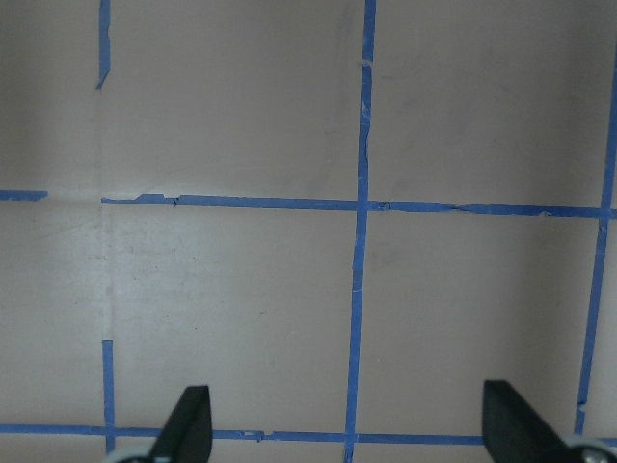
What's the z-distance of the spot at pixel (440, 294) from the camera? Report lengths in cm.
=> The depth is 44.6 centimetres.
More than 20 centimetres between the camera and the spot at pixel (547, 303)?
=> Yes
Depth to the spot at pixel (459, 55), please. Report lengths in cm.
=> 41.7 centimetres.
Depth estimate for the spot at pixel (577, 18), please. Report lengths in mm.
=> It's about 414 millimetres away.
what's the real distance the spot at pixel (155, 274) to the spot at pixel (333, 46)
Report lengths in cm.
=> Around 27.5 centimetres, point to point.
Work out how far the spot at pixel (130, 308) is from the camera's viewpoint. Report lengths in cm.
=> About 44.4 centimetres from the camera.
